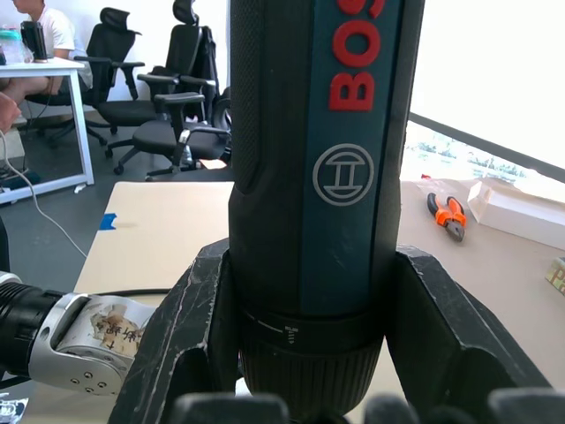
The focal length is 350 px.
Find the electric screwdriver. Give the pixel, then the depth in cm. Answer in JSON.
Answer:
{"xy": [318, 177], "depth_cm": 6.3}

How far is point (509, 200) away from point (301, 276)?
630 millimetres

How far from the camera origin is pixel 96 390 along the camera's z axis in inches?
9.17

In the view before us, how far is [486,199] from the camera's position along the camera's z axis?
0.580m

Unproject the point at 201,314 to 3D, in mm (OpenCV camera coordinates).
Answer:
(-15, 19, 62)

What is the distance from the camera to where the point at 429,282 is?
69 millimetres

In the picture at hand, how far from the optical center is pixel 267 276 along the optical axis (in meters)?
0.071

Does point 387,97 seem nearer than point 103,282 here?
Yes

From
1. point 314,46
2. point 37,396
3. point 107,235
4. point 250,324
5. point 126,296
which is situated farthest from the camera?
point 107,235

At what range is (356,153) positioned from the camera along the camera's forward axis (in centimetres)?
6.3

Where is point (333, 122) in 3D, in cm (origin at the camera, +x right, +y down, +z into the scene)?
(0.9, -1.5, 6.1)

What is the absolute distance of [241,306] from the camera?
79 millimetres

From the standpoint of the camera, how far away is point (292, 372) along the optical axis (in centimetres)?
7.9

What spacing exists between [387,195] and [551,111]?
972mm

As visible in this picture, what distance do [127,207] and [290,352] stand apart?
1.644 feet

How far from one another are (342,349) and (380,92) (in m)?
0.054

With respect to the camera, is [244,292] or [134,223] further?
[134,223]

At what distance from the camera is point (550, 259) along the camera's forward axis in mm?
515
